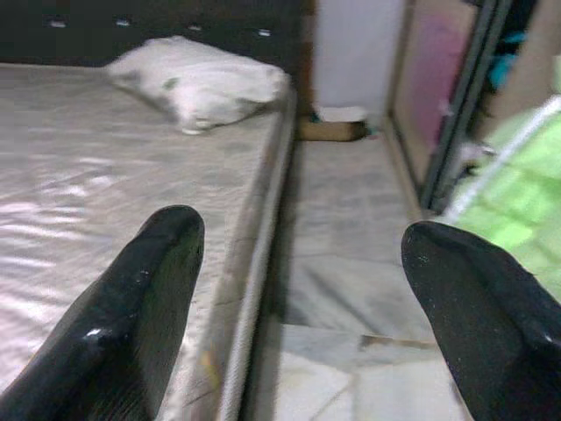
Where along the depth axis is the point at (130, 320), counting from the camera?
Roughly 6 centimetres from the viewpoint.
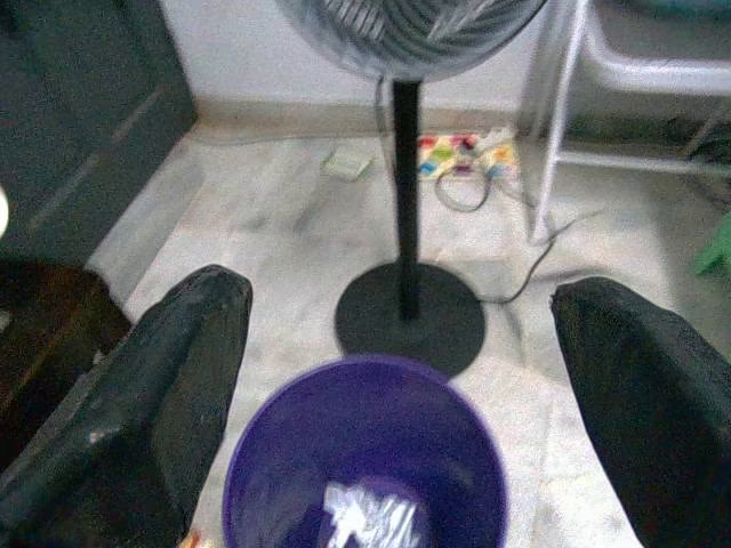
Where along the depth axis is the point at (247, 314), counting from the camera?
Roughly 10 centimetres from the viewpoint.
